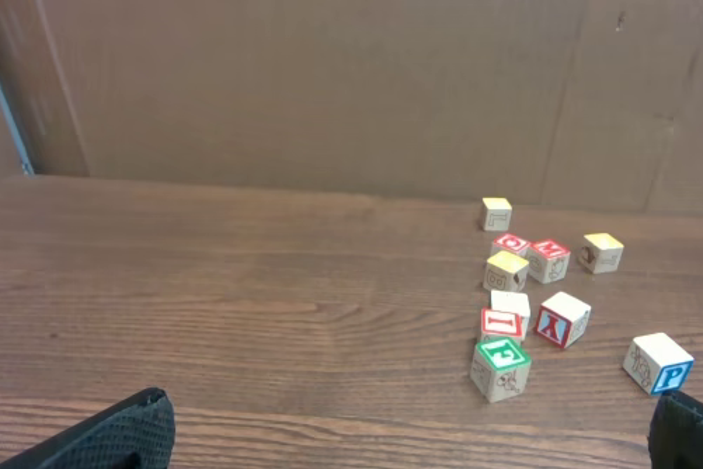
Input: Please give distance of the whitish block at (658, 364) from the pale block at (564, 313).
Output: 2.9 in
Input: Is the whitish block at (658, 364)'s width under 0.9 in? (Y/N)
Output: N
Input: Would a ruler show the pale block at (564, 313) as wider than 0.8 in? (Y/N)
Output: Y
